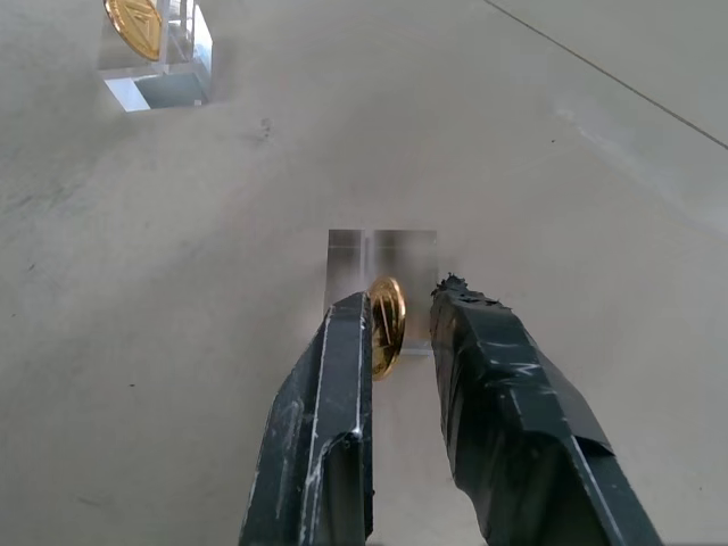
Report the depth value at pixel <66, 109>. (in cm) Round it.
17 cm

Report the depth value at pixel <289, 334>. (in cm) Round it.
13 cm

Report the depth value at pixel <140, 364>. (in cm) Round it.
13 cm

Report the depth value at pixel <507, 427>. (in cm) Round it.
6 cm

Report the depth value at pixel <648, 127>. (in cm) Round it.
16 cm

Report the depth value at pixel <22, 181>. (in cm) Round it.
15 cm

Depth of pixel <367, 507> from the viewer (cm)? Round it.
6 cm

